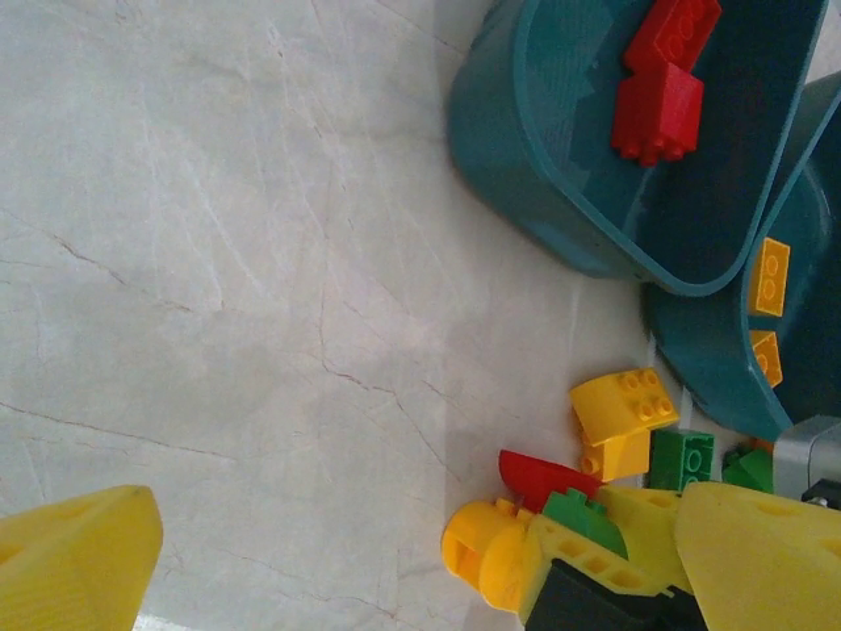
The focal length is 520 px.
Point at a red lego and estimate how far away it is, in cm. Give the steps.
Position in the image: (659, 101)
Edges: (650, 165), (664, 64)
Apparent span = sqrt((664 - 650)^2 + (165 - 64)^2) = 102 px
True span ≈ 5.2 cm
Distance = focal length * true span / apparent span = 520 * 5.2 / 102 = 26.5 cm
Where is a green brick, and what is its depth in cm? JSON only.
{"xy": [681, 452], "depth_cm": 29.9}
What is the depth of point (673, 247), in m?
0.276
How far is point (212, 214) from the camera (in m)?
0.192
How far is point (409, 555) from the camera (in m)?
0.238
